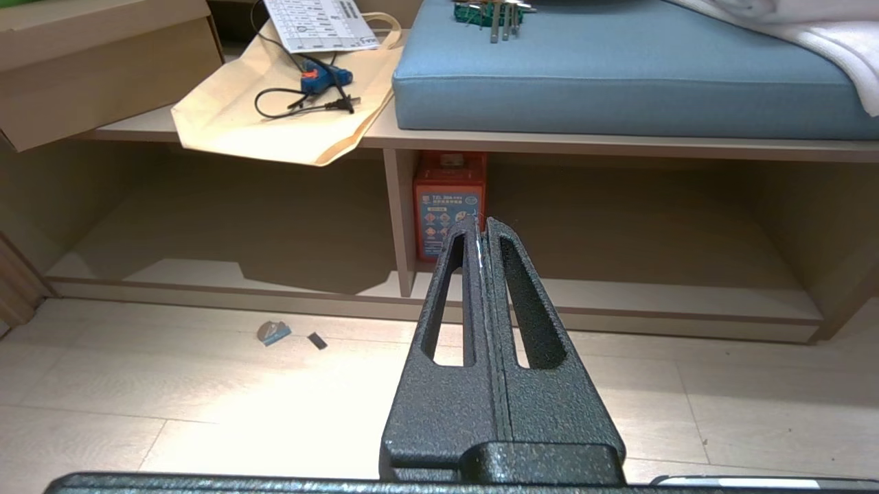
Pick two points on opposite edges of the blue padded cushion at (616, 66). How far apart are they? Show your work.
Actual size ≈ 58.1 cm
Endpoints: (400, 62), (841, 71)
Apparent size = √((841 - 400)² + (71 - 62)²) = 441 px
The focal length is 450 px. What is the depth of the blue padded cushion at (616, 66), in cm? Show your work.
Distance = focal length · actual size / apparent size = 450 · 58.1 / 441 = 59.3 cm
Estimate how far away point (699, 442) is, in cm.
74.1
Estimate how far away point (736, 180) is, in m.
1.12
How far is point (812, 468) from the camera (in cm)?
70.1
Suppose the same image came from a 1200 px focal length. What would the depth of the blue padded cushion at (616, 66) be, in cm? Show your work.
Distance = focal length · actual size / apparent size = 1200 · 58.1 / 441 = 158.1 cm
